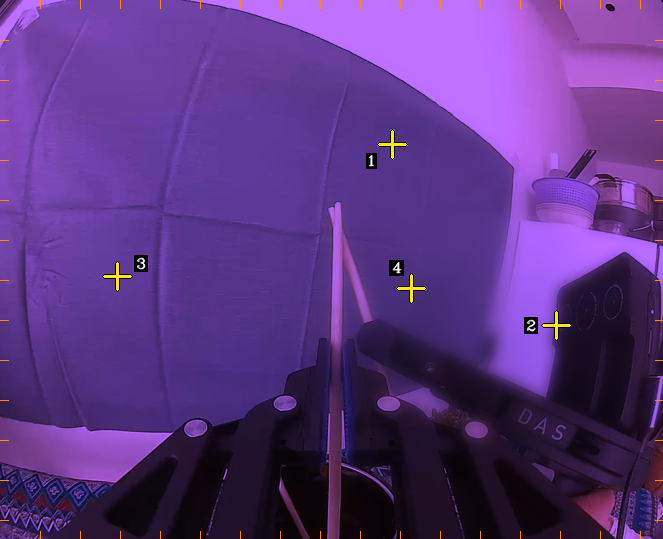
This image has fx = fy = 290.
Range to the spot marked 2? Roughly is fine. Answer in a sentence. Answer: The spot marked 2 lies at roughly 0.15 metres from the camera.
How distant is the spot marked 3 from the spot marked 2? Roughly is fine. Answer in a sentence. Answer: Measured point to point, the spot marked 2 and the spot marked 3 are 0.42 metres apart.
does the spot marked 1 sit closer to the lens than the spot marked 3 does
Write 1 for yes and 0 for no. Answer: 0
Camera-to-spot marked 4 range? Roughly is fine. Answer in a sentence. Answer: The range from the camera to the spot marked 4 is 0.51 metres.
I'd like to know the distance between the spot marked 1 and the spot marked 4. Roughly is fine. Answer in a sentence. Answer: The spot marked 1 and the spot marked 4 are 0.26 metres apart.
